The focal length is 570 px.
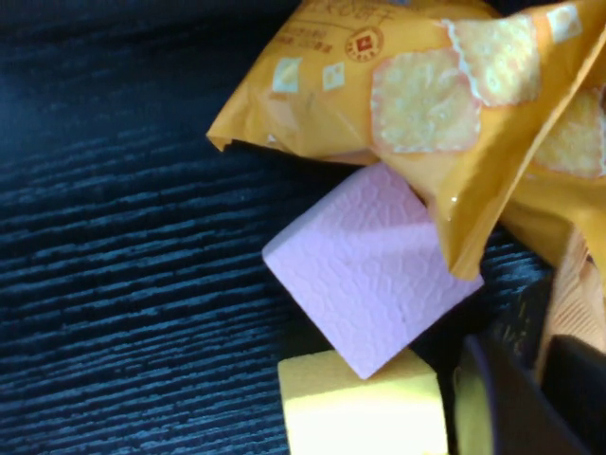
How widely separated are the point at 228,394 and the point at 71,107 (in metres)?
0.090

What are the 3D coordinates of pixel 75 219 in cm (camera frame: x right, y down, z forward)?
(-6.1, -0.4, 15.8)

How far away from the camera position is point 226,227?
160 mm

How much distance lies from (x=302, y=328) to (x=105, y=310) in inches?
2.15

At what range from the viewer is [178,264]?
0.159 m

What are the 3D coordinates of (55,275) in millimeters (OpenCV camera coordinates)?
(-67, 11, 158)

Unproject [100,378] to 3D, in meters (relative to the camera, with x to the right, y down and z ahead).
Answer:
(-0.055, 0.040, 0.159)

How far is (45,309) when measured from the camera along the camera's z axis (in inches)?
6.21

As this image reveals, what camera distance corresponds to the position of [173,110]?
157 millimetres

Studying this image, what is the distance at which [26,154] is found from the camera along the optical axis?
0.156m

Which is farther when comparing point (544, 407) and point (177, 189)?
point (177, 189)

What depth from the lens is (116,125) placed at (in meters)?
0.158

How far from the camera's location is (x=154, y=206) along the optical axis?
159mm

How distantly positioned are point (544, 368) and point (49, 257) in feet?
0.414

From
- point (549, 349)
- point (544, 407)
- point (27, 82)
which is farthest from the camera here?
point (27, 82)

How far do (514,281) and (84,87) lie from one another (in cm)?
13.2

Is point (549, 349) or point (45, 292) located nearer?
point (549, 349)

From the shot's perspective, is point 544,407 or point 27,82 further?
point 27,82

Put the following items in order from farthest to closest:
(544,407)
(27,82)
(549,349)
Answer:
1. (27,82)
2. (549,349)
3. (544,407)

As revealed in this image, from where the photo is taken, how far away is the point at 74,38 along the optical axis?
0.155 meters

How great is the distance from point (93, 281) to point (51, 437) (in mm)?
44

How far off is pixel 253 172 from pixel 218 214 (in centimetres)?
1.5

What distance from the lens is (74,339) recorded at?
0.158 m
